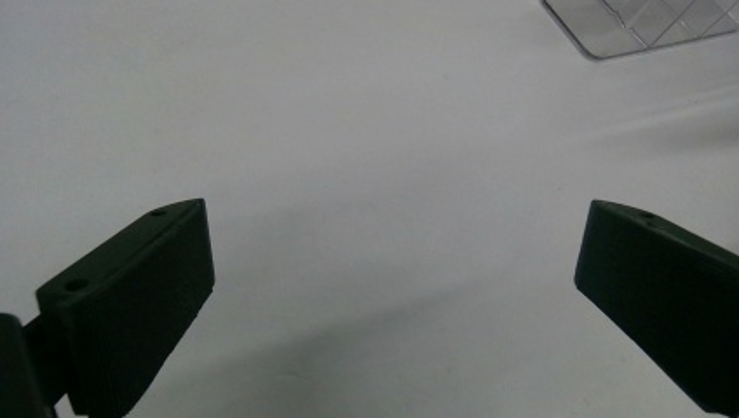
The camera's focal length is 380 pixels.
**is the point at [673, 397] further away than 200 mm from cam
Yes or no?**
no

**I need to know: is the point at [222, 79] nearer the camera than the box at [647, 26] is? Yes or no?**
yes

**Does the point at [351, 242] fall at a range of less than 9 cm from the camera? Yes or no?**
no

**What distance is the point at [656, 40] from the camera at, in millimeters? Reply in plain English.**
The point at [656, 40] sits 231 mm from the camera.

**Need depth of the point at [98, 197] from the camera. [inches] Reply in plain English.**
The point at [98, 197] is at a depth of 5.6 in.

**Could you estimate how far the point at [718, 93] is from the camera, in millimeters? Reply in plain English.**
The camera is separated from the point at [718, 93] by 217 mm.

